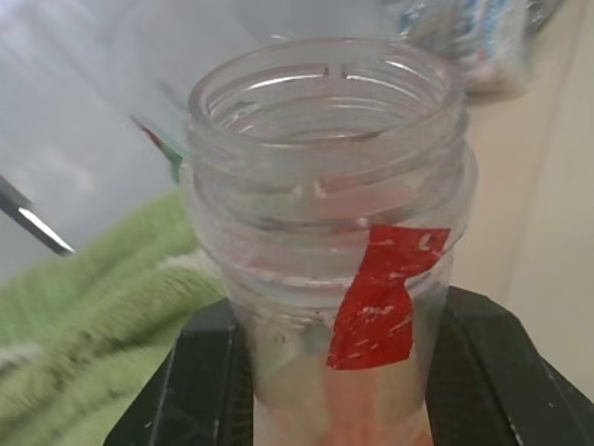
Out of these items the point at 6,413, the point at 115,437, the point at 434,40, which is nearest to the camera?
the point at 115,437

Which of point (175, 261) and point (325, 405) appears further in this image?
point (175, 261)

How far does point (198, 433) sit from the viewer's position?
6.0cm

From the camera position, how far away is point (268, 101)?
0.274 ft

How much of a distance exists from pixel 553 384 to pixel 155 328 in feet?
0.704

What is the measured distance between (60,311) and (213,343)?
0.228 m

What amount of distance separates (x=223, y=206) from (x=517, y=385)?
0.040 metres

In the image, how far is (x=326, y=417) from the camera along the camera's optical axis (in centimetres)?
8.1

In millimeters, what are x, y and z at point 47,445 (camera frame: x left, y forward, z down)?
(106, 238, 95)

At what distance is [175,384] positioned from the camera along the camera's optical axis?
0.222 ft

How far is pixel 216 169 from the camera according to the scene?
0.070 metres

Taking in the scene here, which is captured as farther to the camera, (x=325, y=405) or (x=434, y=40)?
(x=434, y=40)

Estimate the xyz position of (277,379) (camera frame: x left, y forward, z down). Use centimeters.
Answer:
(0.3, 8.0, 2.2)

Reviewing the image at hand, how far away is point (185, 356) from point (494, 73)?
1.597 feet

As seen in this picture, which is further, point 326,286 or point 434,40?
point 434,40

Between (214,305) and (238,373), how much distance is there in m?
0.015

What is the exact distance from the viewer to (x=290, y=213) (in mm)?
67

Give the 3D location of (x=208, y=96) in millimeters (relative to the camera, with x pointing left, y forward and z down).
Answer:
(12, 81, -17)

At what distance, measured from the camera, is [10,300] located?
0.941 ft

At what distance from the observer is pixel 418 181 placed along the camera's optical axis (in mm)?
67

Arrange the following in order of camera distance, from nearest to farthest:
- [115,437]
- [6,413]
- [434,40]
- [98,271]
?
[115,437] → [6,413] → [98,271] → [434,40]

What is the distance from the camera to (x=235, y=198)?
6.9cm
